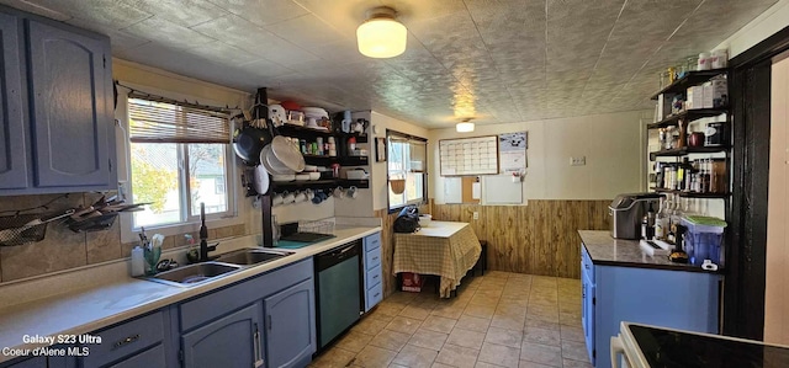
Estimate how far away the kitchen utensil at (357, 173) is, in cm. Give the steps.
Endpoints: (345, 173), (369, 174)
Real size ~ 25.3 cm
Apparent size = sqrt((369 - 345)**2 + (174 - 173)**2) = 24 px
Focal length ~ 340 px
Distance = focal length * real size / apparent size = 340 * 25.3 / 24 = 358.4 cm
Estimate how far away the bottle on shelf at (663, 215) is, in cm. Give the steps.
Endpoints: (665, 197), (660, 239)
Real size ~ 31.2 cm
Apparent size = sqrt((665 - 660)**2 + (239 - 197)**2) = 42 px
Distance = focal length * real size / apparent size = 340 * 31.2 / 42 = 252.6 cm
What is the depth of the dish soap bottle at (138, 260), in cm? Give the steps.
Endpoints: (138, 245), (137, 276)
Real size ~ 17.7 cm
Apparent size = sqrt((138 - 137)**2 + (276 - 245)**2) = 31 px
Distance = focal length * real size / apparent size = 340 * 17.7 / 31 = 194.1 cm
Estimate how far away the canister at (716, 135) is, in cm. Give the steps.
Endpoints: (716, 121), (716, 146)
Real size ~ 13.5 cm
Apparent size = 146 - 121 = 25 px
Distance = focal length * real size / apparent size = 340 * 13.5 / 25 = 183.6 cm
